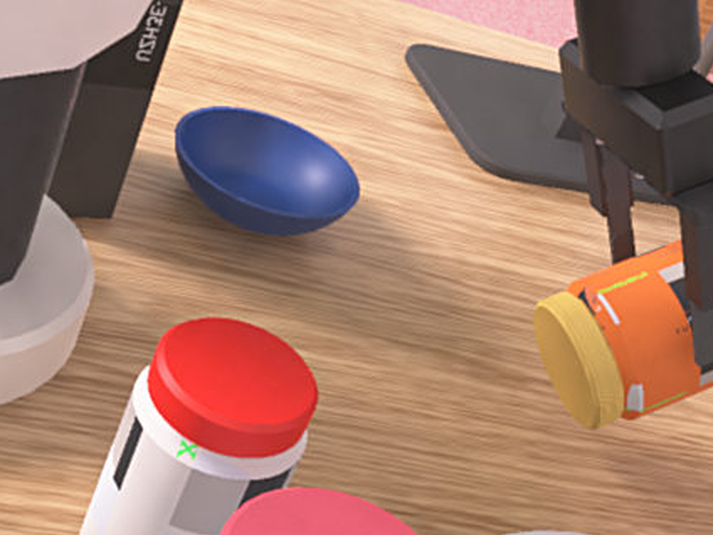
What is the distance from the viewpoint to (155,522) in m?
0.42

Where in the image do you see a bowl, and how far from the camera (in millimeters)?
(263, 170), 723 millimeters

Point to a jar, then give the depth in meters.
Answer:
(648, 332), 0.564 meters

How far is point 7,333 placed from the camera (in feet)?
1.61

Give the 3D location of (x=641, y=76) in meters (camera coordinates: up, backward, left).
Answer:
(0.074, -0.500, -0.111)

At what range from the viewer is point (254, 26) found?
0.90 m

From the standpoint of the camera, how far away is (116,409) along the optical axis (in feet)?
1.75

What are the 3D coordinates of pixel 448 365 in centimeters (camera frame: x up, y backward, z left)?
(-4.9, -64.7, -4.6)

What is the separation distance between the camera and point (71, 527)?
0.47 meters

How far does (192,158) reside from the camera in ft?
2.27

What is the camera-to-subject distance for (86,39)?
0.42 meters

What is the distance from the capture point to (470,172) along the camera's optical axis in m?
0.83
